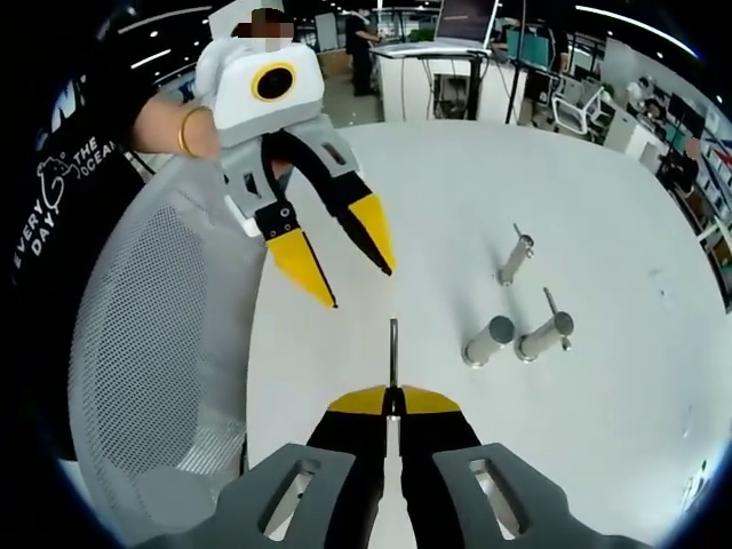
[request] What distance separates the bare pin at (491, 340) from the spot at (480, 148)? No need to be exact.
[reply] 375 millimeters
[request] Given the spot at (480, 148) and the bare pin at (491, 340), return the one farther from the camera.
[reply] the spot at (480, 148)
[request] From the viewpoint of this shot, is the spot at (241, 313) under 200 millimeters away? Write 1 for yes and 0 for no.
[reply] 0
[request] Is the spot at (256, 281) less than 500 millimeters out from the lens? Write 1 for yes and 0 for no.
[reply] 1
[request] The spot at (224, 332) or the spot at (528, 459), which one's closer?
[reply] the spot at (528, 459)
